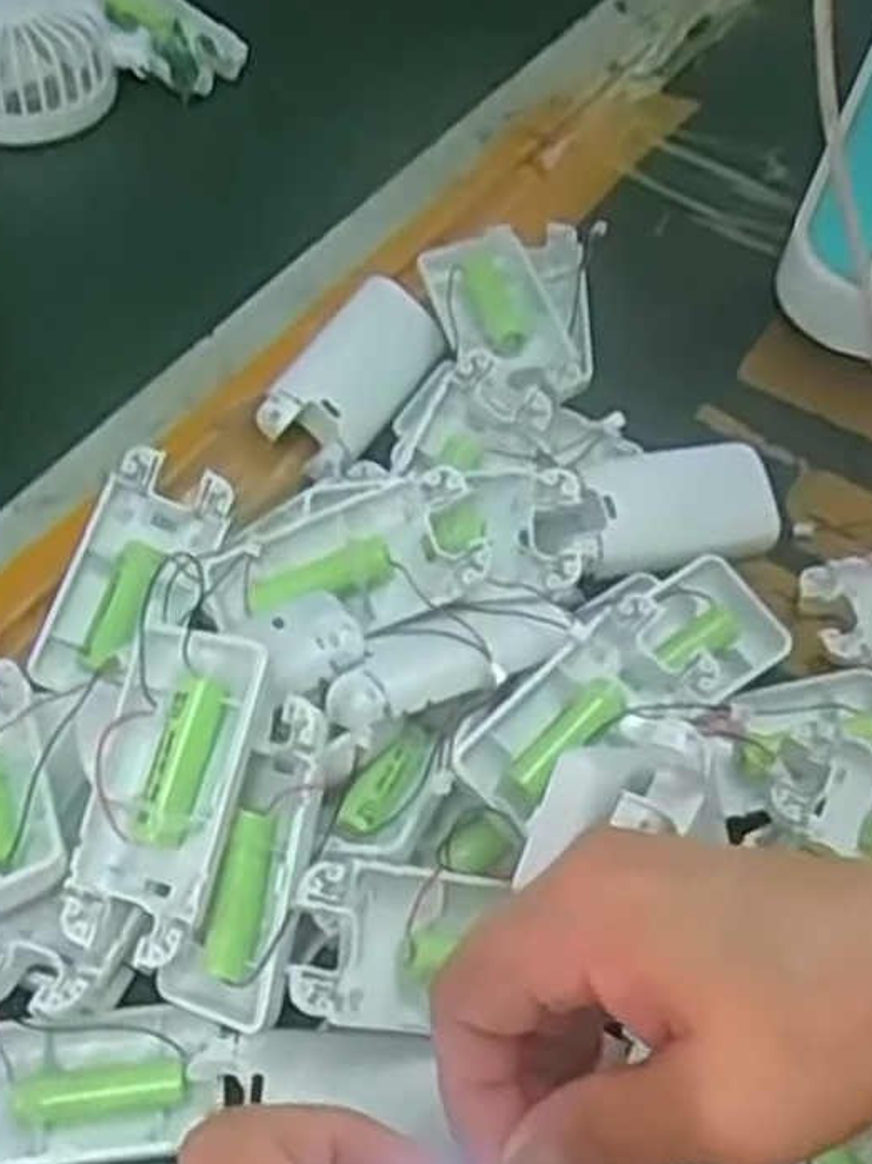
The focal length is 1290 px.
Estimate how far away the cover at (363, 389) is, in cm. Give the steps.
Endpoints: (406, 291), (273, 443)
Physical size ≈ 8.0 cm
Apparent size = √((406 − 273)² + (443 − 291)²) = 202 px
Depth = focal length × physical size / apparent size = 1290 × 8.0 / 202 = 51.1 cm
